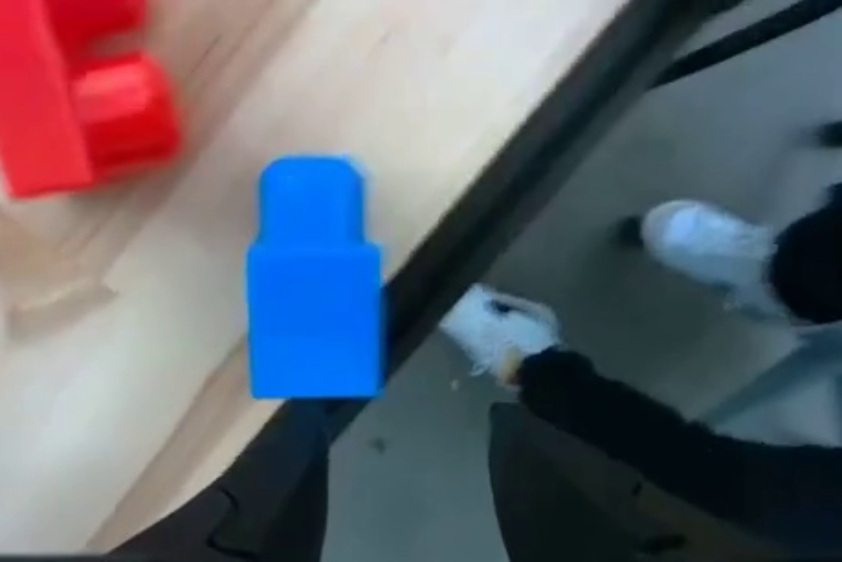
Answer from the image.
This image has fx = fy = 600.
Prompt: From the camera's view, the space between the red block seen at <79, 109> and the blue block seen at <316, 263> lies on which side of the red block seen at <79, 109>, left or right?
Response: Right.

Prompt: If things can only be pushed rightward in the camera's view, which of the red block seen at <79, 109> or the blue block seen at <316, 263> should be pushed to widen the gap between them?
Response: The blue block.

